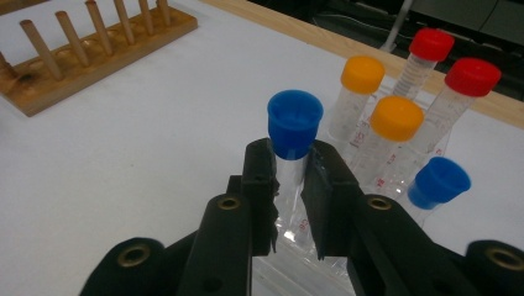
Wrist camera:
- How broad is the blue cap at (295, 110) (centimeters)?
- The blue cap at (295, 110): about 1.2 centimeters.
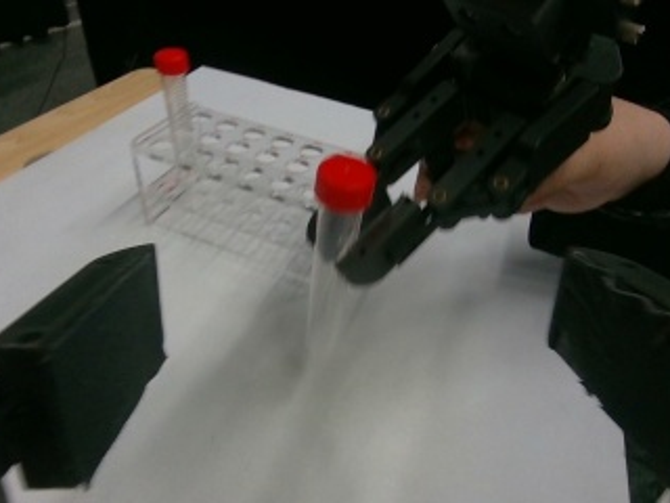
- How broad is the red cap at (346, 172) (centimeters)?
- The red cap at (346, 172): about 2.0 centimeters.
